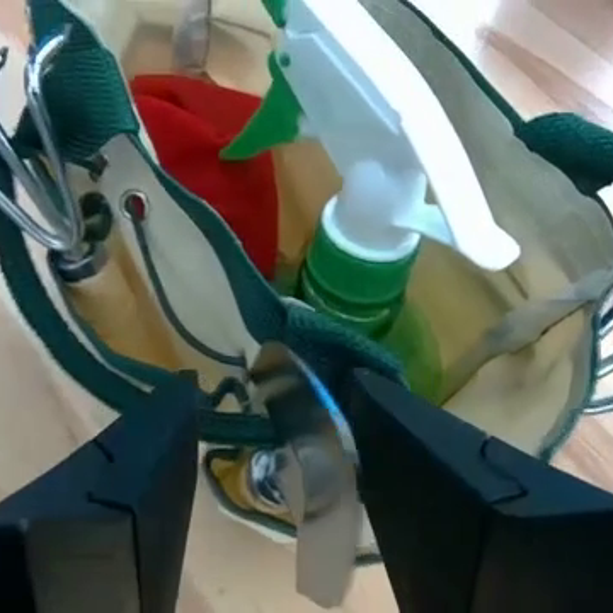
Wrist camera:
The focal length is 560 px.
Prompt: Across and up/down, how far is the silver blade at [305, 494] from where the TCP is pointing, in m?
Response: 0.004 to the right, 0.018 down

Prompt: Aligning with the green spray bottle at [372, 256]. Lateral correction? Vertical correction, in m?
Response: 0.028 to the right, 0.014 up

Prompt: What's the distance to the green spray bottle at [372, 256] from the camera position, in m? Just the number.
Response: 0.150

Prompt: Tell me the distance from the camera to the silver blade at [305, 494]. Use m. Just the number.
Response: 0.108

